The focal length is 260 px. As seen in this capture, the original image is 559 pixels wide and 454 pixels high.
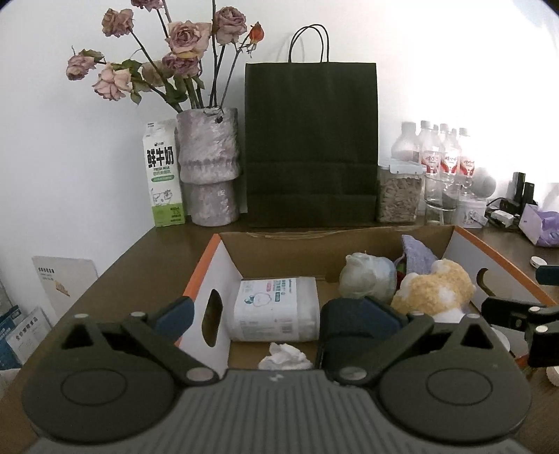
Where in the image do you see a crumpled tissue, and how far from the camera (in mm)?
(285, 356), 190 mm

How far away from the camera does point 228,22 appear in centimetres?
31.6

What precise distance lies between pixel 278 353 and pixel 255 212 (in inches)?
13.93

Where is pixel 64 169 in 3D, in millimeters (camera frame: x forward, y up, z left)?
(603, 204, 674)

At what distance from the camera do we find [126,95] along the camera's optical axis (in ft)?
1.731

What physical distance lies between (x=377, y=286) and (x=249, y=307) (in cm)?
13.0

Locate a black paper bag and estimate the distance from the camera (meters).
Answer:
(311,143), 0.462 meters

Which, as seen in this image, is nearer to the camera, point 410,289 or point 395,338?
point 395,338

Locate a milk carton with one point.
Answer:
[162,175]

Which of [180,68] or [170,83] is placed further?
[170,83]

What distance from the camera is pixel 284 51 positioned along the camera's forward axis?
484mm

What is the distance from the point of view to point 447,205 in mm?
486

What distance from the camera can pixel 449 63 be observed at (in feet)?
1.488

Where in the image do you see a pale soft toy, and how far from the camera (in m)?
(367,280), 0.250 m

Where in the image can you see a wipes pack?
(276, 308)

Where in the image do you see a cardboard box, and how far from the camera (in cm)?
(200,269), 23.3 cm

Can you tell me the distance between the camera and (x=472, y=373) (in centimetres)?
4.7

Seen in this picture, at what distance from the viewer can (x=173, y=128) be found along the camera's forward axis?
1.603ft

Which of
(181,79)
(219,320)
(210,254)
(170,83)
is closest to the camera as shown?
(219,320)

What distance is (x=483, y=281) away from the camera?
247 millimetres

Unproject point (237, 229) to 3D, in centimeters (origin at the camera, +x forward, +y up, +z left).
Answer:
(52.0, 0.8, 7.9)

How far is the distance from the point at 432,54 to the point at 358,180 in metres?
0.419

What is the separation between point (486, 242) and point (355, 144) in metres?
0.343
